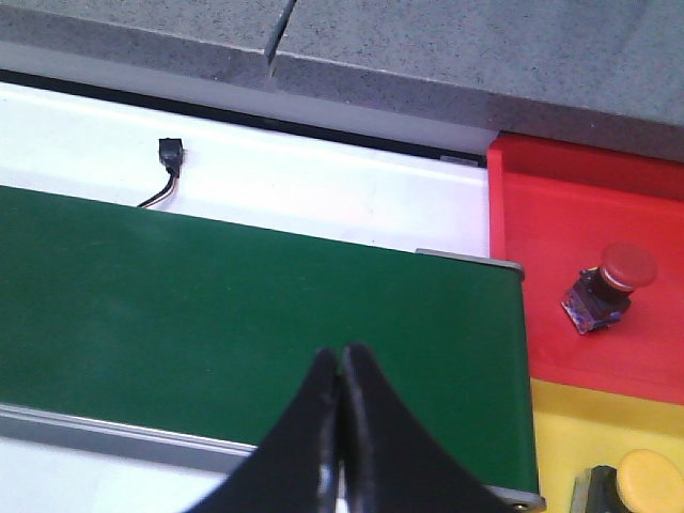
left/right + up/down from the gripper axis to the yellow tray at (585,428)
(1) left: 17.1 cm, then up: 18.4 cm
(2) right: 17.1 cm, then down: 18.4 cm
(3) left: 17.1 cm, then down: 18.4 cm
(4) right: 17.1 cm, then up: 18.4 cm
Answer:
(2) right: 17.1 cm, then down: 18.4 cm
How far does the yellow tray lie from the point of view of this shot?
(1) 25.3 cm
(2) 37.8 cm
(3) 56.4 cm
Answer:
(2) 37.8 cm
